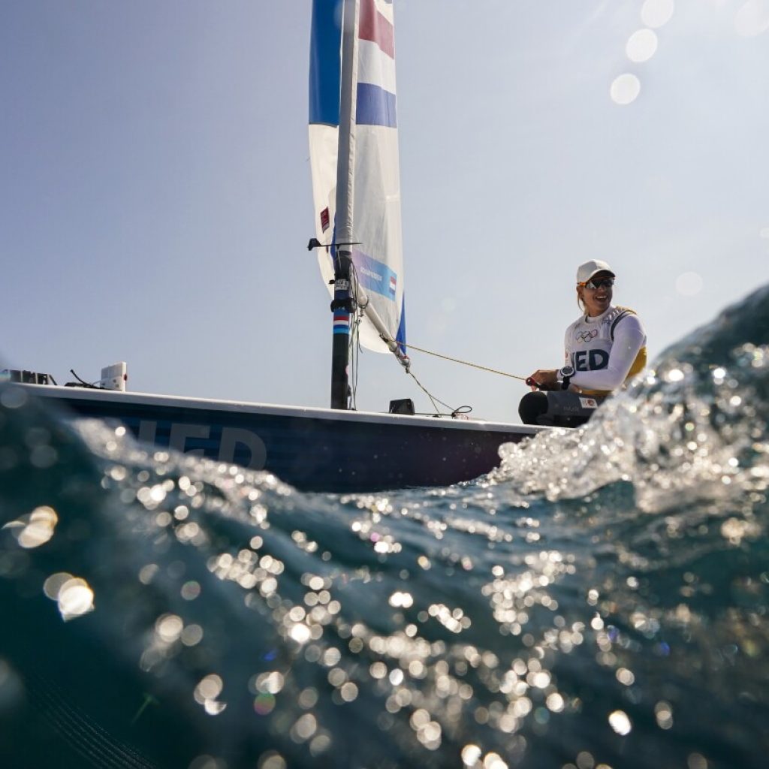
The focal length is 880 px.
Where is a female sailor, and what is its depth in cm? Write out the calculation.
Location: (587, 354)
Edges: (553, 423), (615, 276)
Apparent span = √((615 - 553)² + (423 - 276)²) = 160 px
Physical span ≈ 84.5 cm
Distance = focal length · physical span / apparent span = 880 · 84.5 / 160 = 464.8 cm
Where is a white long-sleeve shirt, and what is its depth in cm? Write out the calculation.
Location: (605, 350)
Edges: (577, 387), (634, 312)
Apparent span = √((634 - 577)² + (387 - 312)²) = 94 px
Physical span ≈ 49.7 cm
Distance = focal length · physical span / apparent span = 880 · 49.7 / 94 = 465.3 cm
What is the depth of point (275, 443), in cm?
400.9
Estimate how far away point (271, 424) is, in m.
3.99
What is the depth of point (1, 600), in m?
2.04
